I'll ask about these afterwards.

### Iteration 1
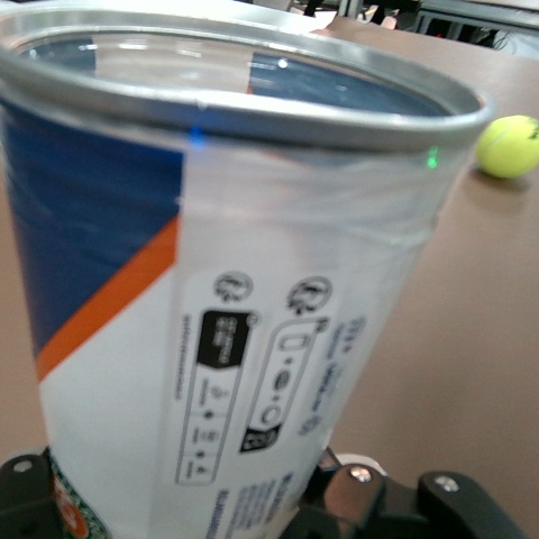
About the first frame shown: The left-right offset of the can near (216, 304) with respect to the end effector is 1.0 cm right.

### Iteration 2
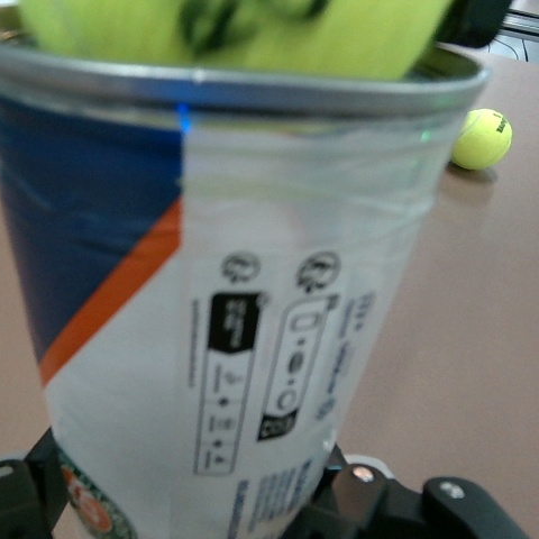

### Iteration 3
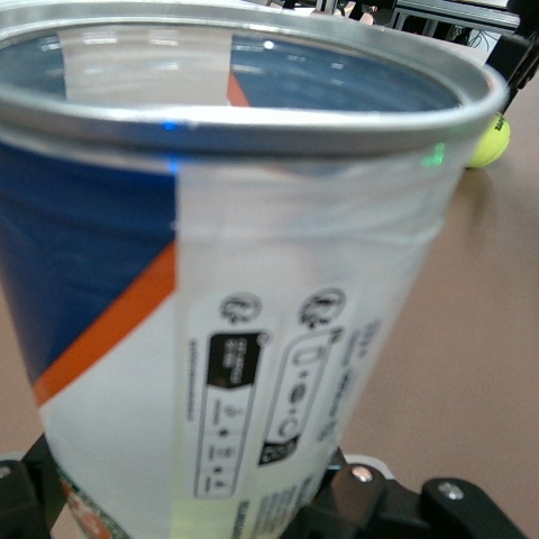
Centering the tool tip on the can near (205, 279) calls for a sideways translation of 0.9 cm right.

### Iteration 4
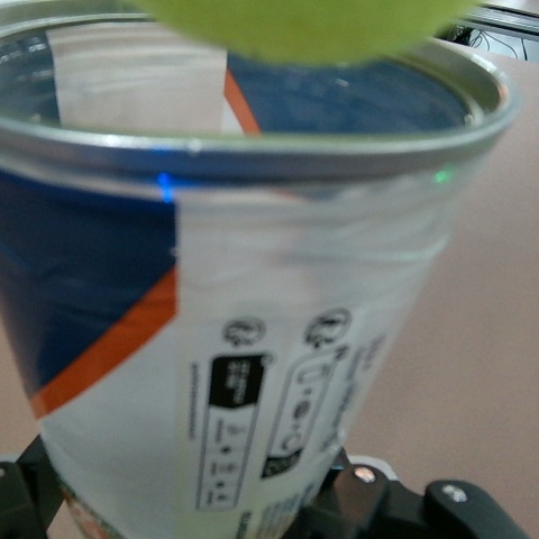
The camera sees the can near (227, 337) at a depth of 6.6 cm.
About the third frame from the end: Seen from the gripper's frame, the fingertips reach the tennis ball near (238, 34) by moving 1.3 cm right, 10.5 cm up and 9.4 cm back.
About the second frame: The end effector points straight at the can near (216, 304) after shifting 1.0 cm right and 6.6 cm up.
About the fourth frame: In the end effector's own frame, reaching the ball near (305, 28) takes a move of 3.2 cm right, 12.8 cm up and 4.6 cm back.
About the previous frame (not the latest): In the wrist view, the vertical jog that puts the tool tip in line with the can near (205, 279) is 7.0 cm up.
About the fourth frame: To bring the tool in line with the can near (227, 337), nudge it right.
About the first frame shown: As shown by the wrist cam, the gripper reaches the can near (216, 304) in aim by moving up.
